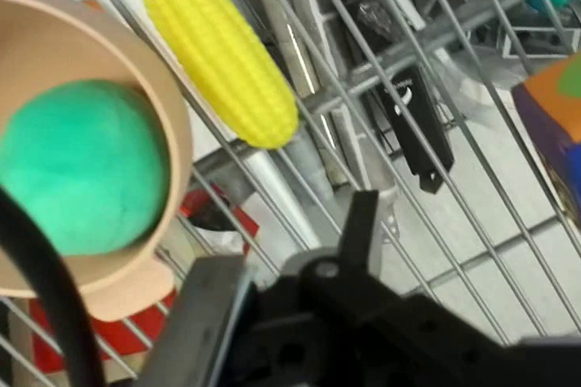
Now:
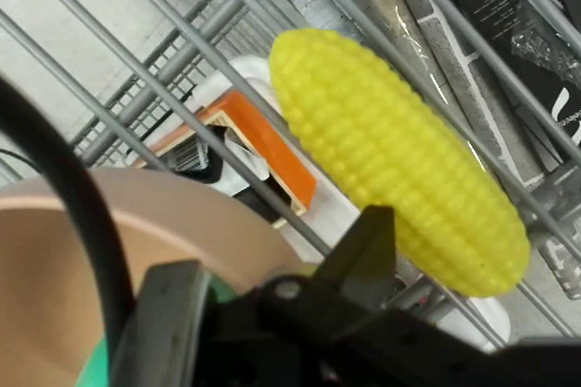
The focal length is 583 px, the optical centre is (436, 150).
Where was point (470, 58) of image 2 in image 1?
[325, 17]
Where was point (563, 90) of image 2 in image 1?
[400, 61]
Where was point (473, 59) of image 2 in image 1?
[328, 18]
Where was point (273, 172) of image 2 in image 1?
hidden
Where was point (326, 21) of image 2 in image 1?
out of view
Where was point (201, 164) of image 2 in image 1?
hidden
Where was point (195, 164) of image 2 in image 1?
hidden
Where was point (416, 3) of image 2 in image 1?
out of view
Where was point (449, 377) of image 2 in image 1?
on the gripper
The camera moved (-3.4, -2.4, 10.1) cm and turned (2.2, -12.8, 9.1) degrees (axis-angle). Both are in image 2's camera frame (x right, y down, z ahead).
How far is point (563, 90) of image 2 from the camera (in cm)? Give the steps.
Same point in image 1: (400, 61)
Lens distortion: small
Without the rotation = (400, 61) rotated by (-2.2, 12.8, -9.1) degrees = (518, 80)
Parallax in x = 518 − 563 = -45 px
Pixels from centre = 518 − 436 = 82 px
Depth = (focal length × move right − pixels from centre × move ahead) ÷ parallax = (583 × (-3.4) − 82 × 10.1) ÷ (-45) = (-1982.2 − 828.2) ÷ (-45) = -2810.4 ÷ (-45) = 62.5 cm
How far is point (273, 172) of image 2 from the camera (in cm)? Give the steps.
Same point in image 1: hidden, so can't triangulate
Depth by eye ≈ 56.8 cm
